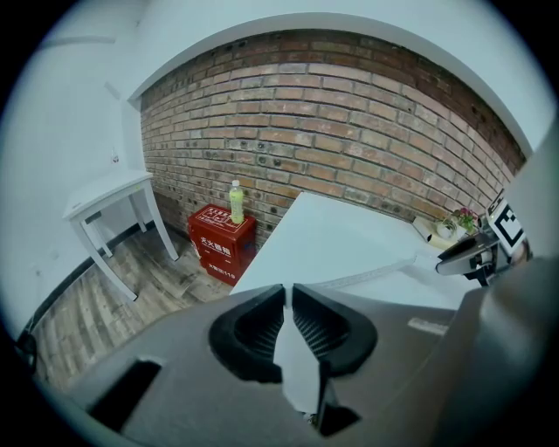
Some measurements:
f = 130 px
The tape at (368,278) is at a depth of 0.222 metres.
The z-distance from the camera to pixel (295,164) is 0.531 metres.
Of pixel (403,180) and pixel (372,245), the more distant from the viewpoint is pixel (403,180).
The distance between the camera and pixel (203,235) comes out to 0.671 metres.
In this image, the depth of pixel (169,202) is roughly 1.015 metres.
The camera is separated from pixel (174,161) by 0.754 metres.
In camera coordinates, pixel (194,206) has a depth of 0.893 metres.
